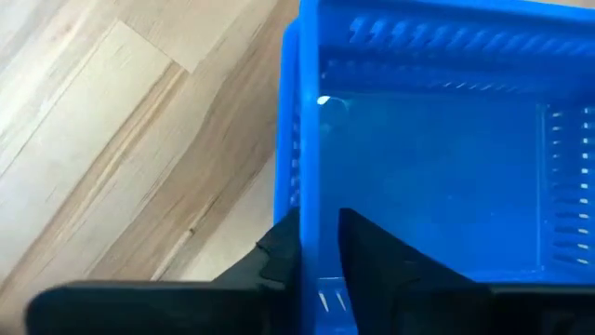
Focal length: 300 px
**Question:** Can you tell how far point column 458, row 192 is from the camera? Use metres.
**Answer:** Roughly 0.169 metres

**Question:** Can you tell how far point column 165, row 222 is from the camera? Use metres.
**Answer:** Roughly 0.156 metres

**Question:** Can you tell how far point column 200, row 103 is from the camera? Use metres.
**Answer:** Roughly 0.155 metres

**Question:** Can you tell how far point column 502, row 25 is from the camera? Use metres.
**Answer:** Roughly 0.107 metres

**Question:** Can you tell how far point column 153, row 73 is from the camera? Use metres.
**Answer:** Roughly 0.151 metres

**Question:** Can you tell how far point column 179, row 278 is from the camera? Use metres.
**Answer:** Roughly 0.159 metres

